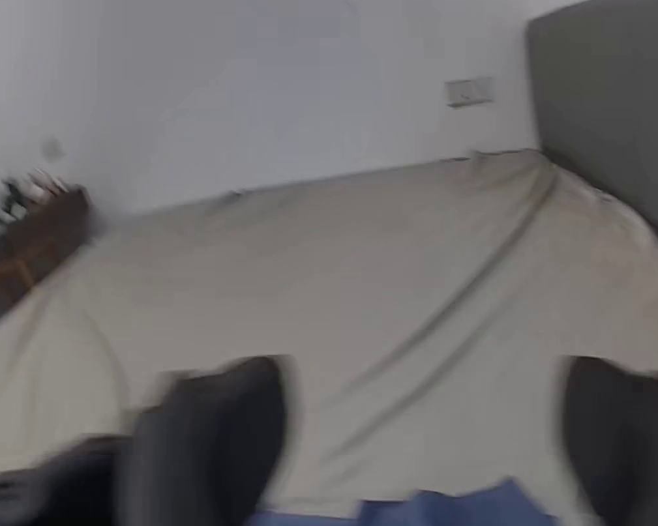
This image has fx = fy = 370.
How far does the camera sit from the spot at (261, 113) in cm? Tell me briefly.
141.8cm or so.
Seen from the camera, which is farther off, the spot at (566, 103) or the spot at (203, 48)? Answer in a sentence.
The spot at (203, 48) is the farther one.
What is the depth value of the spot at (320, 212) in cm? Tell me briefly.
About 119.7cm from the camera.
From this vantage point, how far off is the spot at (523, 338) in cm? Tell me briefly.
About 48.1cm from the camera.
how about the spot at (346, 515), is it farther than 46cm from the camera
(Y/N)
N
